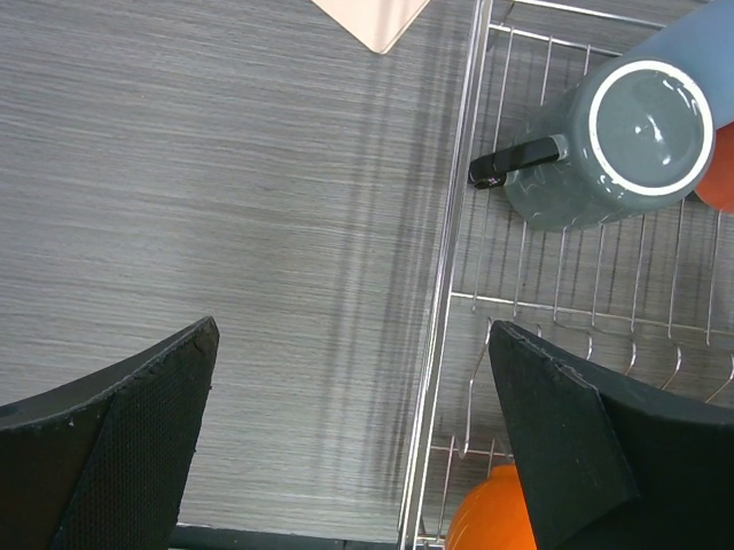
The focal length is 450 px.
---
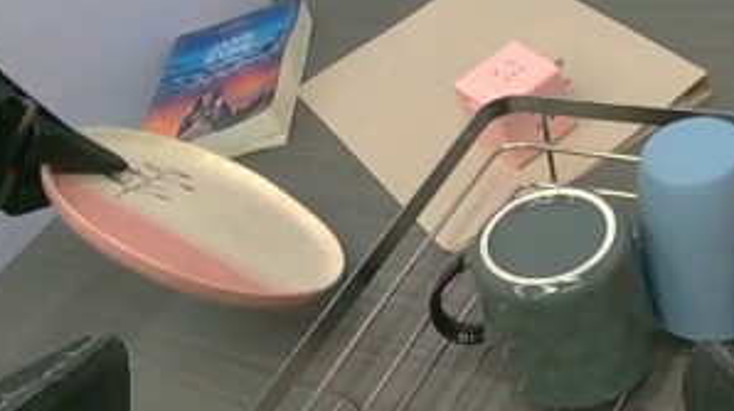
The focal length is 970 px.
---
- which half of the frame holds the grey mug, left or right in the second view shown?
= right
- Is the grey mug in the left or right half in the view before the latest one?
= right
